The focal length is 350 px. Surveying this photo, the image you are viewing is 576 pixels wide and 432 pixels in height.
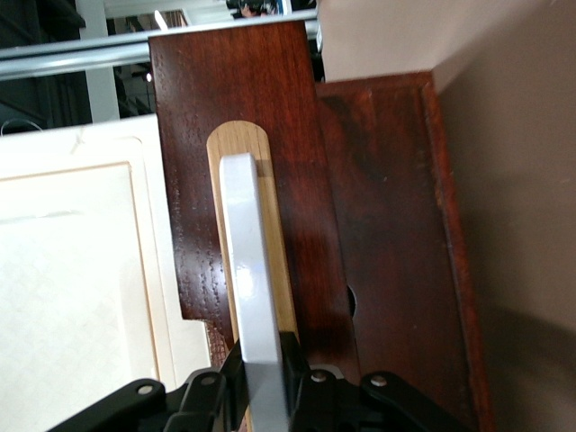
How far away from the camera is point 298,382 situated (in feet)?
0.38

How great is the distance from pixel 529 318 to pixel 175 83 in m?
0.23

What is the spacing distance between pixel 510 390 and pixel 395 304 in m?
0.09

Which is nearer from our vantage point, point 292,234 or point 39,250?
point 292,234

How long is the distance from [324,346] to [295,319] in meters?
0.03

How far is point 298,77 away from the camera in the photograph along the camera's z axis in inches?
6.63

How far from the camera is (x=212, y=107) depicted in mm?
168

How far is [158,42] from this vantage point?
16.8 cm

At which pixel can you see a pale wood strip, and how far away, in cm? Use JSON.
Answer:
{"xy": [283, 298], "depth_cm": 15.5}

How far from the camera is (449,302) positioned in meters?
0.27

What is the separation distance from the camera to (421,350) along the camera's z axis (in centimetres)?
26.7

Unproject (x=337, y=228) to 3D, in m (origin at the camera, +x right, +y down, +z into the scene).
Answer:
(0.023, 0.004, 0.173)

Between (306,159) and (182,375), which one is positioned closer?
(306,159)

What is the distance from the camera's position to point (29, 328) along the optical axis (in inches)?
10.44

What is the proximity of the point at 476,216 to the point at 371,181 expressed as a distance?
7.7cm

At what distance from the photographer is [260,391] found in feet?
0.45

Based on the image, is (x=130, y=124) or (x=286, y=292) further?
(x=130, y=124)

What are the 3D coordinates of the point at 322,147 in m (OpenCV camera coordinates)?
(0.016, -0.036, 0.171)

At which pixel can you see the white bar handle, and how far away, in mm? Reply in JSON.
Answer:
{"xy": [251, 298], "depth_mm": 138}
